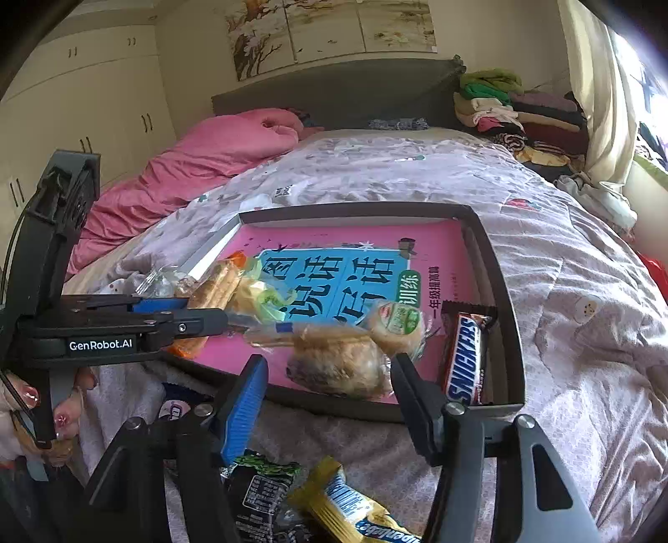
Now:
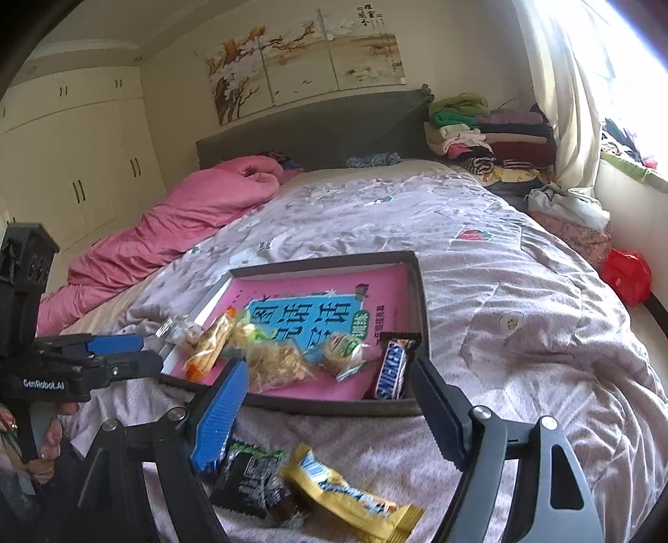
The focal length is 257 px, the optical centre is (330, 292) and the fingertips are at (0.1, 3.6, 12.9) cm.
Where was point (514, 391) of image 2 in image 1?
[587, 393]
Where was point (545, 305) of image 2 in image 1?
[615, 293]
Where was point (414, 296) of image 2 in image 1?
[476, 259]
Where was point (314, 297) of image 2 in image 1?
[345, 249]
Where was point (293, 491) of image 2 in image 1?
[316, 532]
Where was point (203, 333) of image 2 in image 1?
[198, 287]
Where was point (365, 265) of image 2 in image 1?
[409, 216]
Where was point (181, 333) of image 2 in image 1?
[169, 288]
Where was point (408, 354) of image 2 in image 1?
[483, 335]
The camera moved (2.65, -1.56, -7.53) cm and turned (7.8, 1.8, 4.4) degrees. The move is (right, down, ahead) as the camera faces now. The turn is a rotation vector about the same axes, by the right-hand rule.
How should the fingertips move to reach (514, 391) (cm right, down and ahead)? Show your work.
Match in image 1: (587, 393)
Lens distortion: too large to triangulate
Depth by eye: about 17.5 cm
Right of the camera: about 16.6 cm
Down from the camera: about 8.9 cm
Offset = (right, down, depth) - fingertips = (16.6, 8.9, 17.5) - (0.1, 3.6, 12.9) = (16.5, 5.3, 4.6) cm
Between the fingers? no
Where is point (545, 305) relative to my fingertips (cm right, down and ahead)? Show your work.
Match in image 1: (615, 293)
Lens distortion: too large to triangulate
Depth by eye: about 20.2 cm
Right of the camera: about 22.8 cm
Down from the camera: about 1.4 cm
Offset = (right, down, depth) - fingertips = (22.8, 1.4, 20.2) - (0.1, 3.6, 12.9) = (22.7, -2.2, 7.3) cm
Between the fingers? no
